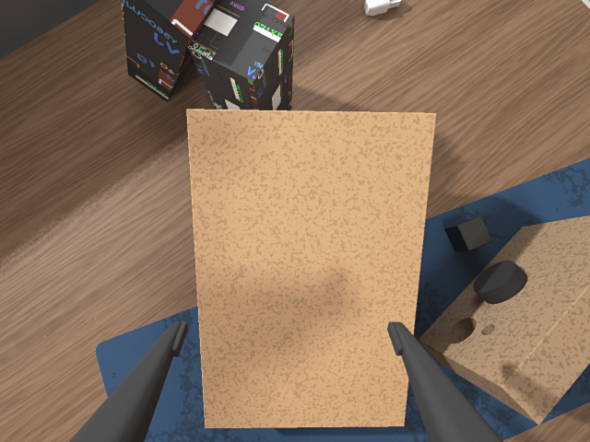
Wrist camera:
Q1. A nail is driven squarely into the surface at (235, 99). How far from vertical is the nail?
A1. 90°

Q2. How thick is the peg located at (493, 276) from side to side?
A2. 0.039 m

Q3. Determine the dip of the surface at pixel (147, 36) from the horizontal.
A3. 90°

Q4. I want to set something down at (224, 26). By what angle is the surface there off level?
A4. 0°

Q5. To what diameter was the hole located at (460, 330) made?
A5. 0.029 m

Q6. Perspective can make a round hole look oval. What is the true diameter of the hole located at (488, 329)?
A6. 0.011 m

